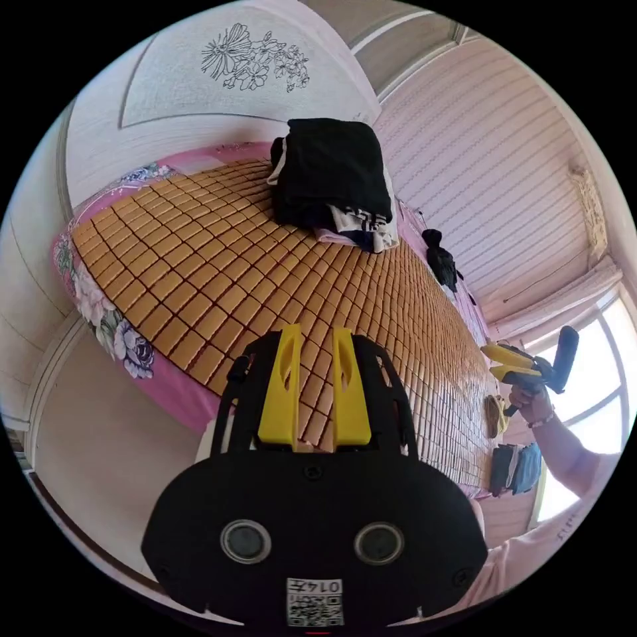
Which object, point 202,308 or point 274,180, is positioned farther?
point 274,180

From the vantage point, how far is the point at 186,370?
153 millimetres

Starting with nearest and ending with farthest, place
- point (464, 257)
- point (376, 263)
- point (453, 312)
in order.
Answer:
point (376, 263) → point (453, 312) → point (464, 257)

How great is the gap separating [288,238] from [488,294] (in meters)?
2.445

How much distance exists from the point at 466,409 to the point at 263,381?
727 millimetres

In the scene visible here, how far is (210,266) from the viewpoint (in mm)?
207

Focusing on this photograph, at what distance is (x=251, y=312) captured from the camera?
0.217 m

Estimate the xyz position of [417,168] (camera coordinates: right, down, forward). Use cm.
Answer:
(85.4, -137.9, 116.8)

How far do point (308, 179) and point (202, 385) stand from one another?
13.93 inches

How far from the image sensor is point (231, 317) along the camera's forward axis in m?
0.201

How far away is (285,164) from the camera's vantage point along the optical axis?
285mm

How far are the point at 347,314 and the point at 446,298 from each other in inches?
30.49

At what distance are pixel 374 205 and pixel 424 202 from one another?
1.639 meters

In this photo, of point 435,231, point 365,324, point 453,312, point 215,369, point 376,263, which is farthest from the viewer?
point 435,231

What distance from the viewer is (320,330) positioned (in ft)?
0.873

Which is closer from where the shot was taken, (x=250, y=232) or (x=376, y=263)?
(x=250, y=232)

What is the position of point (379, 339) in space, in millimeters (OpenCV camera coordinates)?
(106, 26, 332)

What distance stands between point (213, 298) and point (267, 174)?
39.4cm

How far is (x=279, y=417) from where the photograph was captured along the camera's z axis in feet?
0.216

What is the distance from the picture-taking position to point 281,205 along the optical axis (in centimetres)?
30.4

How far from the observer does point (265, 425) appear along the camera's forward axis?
63 millimetres

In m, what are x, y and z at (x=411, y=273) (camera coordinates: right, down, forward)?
(0.318, -0.184, 0.602)

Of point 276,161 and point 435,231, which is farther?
point 435,231
